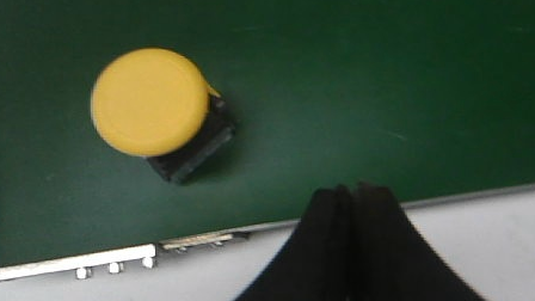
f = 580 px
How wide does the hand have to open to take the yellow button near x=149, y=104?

43 mm.

